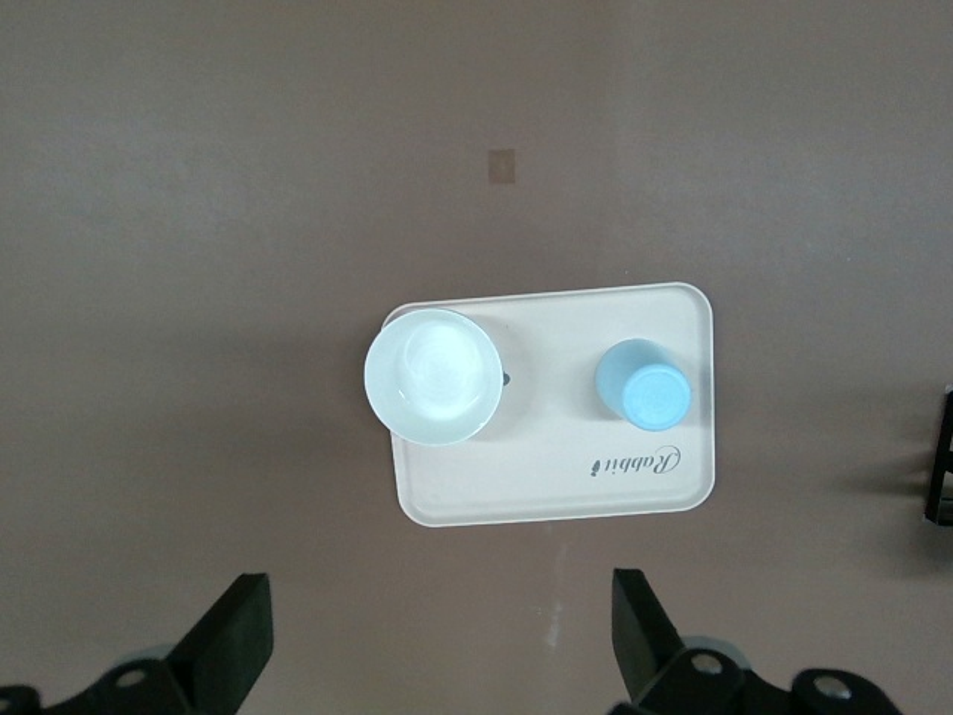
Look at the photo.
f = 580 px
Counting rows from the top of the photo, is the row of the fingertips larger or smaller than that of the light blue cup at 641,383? larger
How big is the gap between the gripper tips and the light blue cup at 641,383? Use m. 0.33
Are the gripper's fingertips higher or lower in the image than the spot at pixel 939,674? higher
